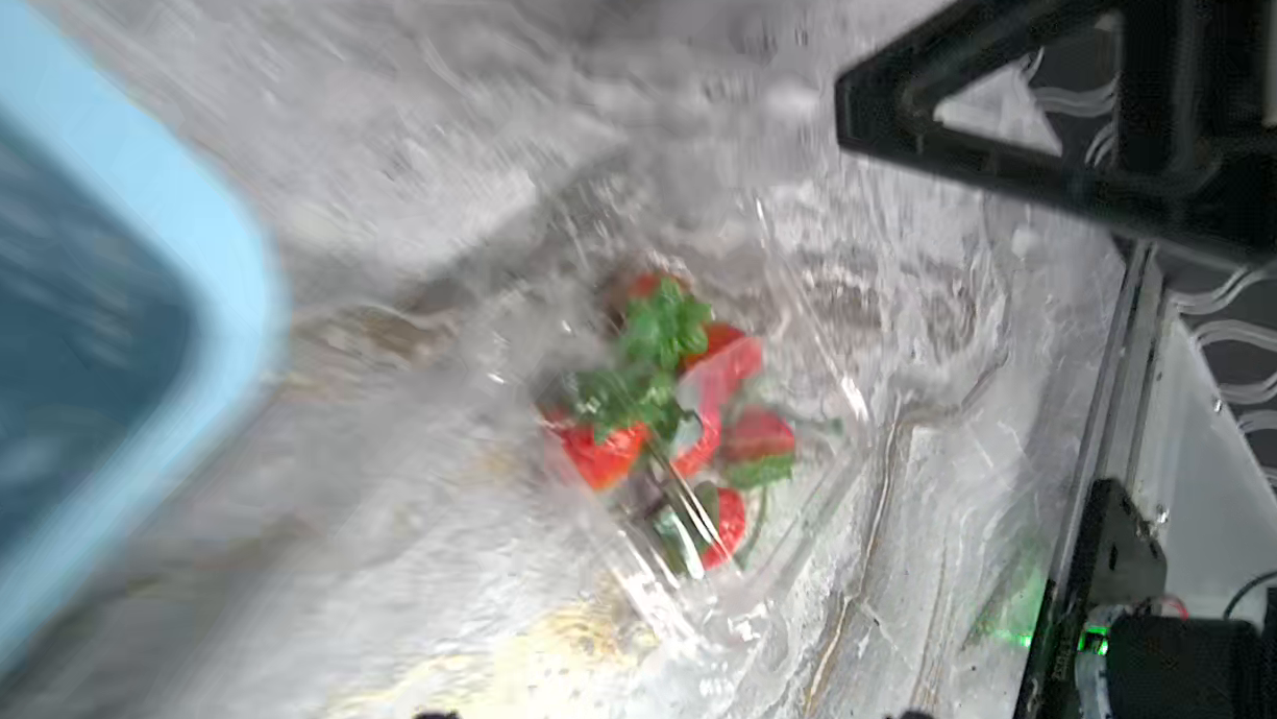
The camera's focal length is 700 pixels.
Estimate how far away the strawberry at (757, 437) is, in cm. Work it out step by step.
Physical size ≈ 2.6 cm
Opposite edges: (757, 407), (757, 485)
Size in the image = 485 − 407 = 78 px
Distance from the camera = focal length × physical size / size in the image = 700 × 2.6 / 78 = 23.3 cm
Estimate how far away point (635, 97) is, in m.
0.238
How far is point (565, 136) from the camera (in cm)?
21.8
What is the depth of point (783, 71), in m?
0.290
